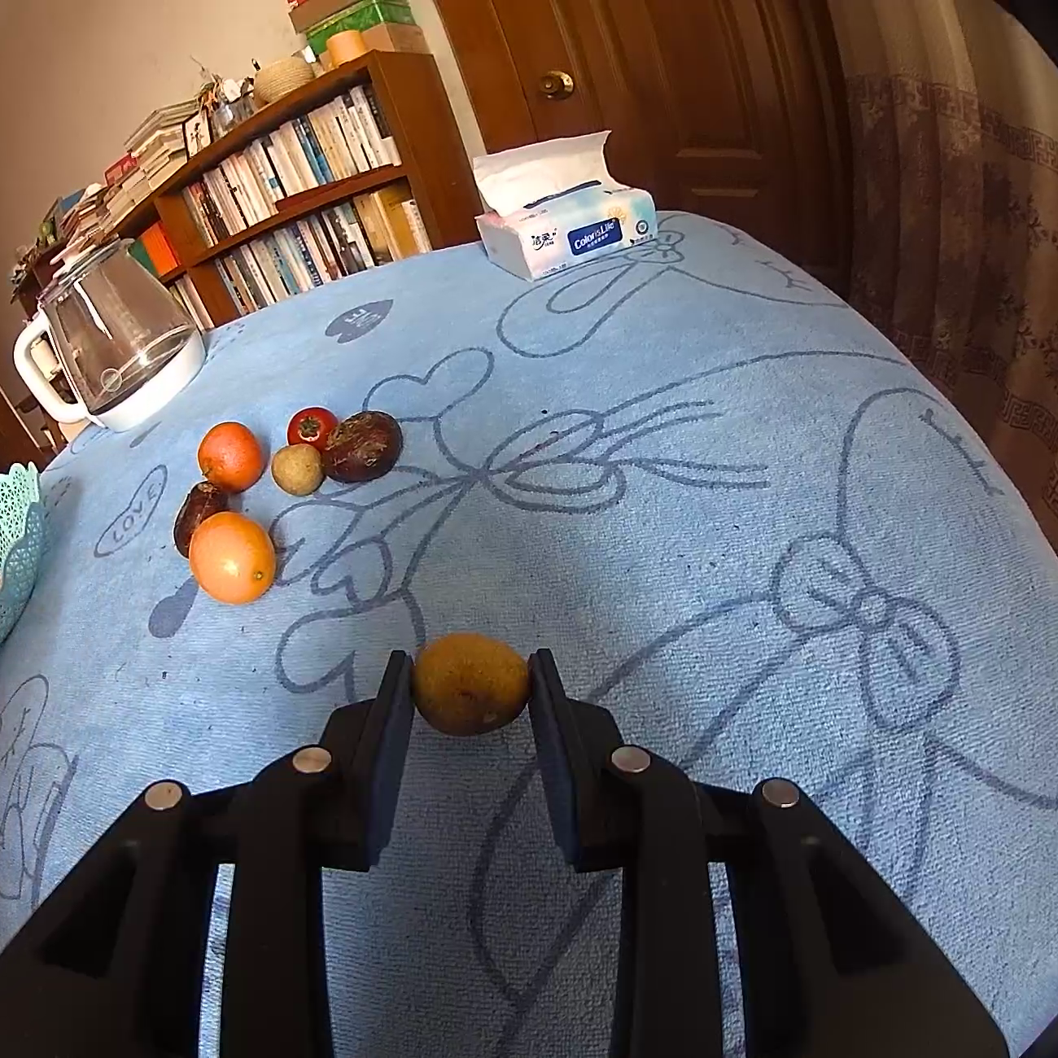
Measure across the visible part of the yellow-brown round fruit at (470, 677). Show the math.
True size ≈ 2.5 cm
Endpoints: (470, 632), (470, 736)
Size in the image = 736 - 632 = 104 px
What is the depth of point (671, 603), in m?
0.15
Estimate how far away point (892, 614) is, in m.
0.12
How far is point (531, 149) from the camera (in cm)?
30.3
